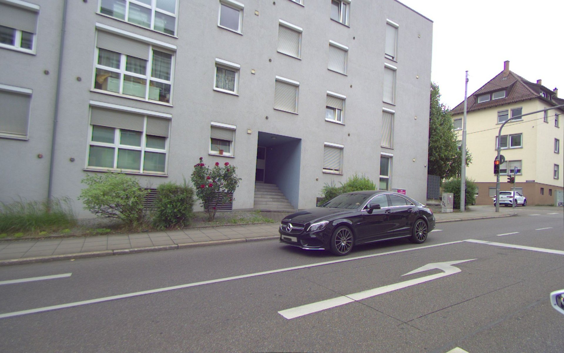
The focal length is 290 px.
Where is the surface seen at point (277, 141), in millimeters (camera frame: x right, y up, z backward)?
(-408, 2076, -17045)

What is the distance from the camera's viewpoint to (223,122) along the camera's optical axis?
507 inches

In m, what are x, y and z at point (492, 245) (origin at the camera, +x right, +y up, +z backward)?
(5.22, -1.61, -7.25)

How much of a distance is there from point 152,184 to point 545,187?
41419mm

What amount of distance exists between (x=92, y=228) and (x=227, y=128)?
21.7ft

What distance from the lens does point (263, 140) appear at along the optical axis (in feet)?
55.3

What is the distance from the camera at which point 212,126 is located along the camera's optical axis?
503 inches

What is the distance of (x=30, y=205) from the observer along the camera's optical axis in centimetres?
944

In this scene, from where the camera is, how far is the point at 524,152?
104 ft

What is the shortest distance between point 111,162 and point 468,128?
40.0 meters

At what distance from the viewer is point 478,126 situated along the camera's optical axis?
3575 cm

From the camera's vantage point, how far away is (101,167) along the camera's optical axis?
35.1 ft

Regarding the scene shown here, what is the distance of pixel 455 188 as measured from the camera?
60.7ft

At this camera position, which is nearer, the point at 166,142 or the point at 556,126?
the point at 166,142

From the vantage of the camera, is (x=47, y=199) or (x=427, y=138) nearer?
(x=47, y=199)

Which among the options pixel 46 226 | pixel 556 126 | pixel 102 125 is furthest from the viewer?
pixel 556 126

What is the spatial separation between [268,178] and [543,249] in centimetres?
1315

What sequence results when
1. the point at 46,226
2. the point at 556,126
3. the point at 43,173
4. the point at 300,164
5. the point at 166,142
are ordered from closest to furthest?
the point at 46,226 < the point at 43,173 < the point at 166,142 < the point at 300,164 < the point at 556,126

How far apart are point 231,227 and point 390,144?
13193mm

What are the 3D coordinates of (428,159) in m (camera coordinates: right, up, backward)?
(12.27, 1.56, -24.66)

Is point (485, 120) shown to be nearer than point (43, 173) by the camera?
No

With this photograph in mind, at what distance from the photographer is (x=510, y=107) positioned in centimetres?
3317

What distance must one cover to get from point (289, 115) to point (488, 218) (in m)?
10.8
